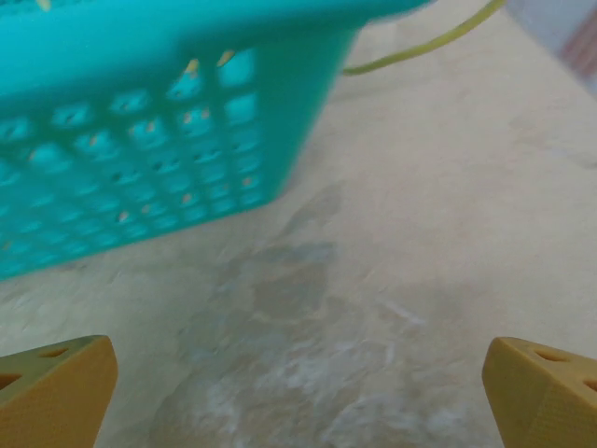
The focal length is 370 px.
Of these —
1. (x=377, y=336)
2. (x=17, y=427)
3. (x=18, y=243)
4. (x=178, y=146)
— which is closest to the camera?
(x=17, y=427)

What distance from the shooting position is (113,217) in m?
0.12

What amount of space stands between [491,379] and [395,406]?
0.04 m

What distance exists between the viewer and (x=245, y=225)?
0.504ft

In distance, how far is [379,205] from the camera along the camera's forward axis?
159mm

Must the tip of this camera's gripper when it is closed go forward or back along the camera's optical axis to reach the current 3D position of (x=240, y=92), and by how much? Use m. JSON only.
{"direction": "back", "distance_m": 0.017}

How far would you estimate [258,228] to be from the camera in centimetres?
15.3

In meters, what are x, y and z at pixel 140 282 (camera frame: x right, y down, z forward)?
(-0.060, 0.023, 0.141)

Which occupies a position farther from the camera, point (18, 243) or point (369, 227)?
point (369, 227)

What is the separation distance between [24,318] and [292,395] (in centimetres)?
10.1

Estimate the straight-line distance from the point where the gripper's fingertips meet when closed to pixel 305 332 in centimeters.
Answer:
3.8

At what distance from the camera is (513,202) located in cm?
16.1

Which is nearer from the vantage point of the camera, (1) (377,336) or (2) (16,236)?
(2) (16,236)

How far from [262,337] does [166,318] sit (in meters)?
0.04

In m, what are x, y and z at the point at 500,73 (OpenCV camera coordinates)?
(0.115, -0.084, 0.205)

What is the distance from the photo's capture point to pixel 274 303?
137 millimetres

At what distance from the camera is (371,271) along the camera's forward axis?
14.4 centimetres

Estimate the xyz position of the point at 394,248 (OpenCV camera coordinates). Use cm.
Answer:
(4.0, 1.1, 14.9)

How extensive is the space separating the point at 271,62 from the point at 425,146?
4.99 inches

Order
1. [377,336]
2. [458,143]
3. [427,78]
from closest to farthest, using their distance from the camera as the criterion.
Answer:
[377,336]
[458,143]
[427,78]

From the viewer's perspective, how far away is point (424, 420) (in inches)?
4.63

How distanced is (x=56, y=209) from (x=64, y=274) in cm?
5.6

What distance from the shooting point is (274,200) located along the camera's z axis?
15.9cm

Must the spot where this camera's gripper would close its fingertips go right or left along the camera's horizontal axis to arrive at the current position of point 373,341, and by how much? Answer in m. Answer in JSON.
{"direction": "right", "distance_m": 0.027}

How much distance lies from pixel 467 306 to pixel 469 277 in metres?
0.01

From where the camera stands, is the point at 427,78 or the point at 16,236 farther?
the point at 427,78

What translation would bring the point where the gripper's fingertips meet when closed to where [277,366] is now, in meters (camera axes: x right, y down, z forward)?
(-0.007, 0.016, 0.032)
